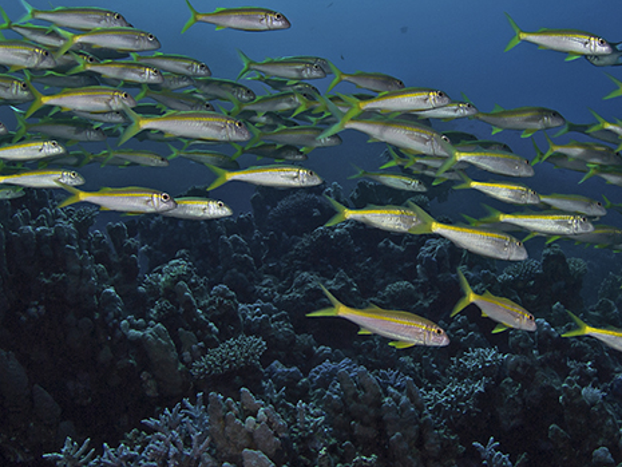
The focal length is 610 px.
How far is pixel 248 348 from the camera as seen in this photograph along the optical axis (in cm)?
557

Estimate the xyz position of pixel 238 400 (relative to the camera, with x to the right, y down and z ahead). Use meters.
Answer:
(-0.59, 1.46, 5.40)

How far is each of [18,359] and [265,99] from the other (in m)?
3.44

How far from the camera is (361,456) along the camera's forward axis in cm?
400

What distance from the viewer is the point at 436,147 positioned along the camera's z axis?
15.8 feet

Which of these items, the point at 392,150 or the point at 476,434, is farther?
the point at 392,150

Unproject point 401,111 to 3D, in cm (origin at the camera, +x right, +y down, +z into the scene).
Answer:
(82, -106, 522)

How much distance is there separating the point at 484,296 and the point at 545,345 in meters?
2.39

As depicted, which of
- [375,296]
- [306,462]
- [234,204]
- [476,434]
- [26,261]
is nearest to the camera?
[306,462]

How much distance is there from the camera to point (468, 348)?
642 cm

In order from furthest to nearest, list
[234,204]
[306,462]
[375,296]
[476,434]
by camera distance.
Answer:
[234,204], [375,296], [476,434], [306,462]

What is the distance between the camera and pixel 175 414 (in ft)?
14.1

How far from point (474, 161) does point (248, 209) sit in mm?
15314

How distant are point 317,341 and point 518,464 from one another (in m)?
3.36

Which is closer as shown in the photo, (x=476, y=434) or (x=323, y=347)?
(x=476, y=434)

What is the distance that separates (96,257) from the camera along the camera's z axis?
6981 millimetres

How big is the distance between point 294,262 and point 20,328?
411 cm

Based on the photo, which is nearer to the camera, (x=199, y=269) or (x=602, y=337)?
(x=602, y=337)

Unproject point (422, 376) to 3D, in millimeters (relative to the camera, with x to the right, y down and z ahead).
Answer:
(1144, 1443, 5999)

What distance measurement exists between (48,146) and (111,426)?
7.88 feet

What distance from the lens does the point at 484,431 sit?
202 inches

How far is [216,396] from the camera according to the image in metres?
3.57

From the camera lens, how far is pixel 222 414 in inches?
141
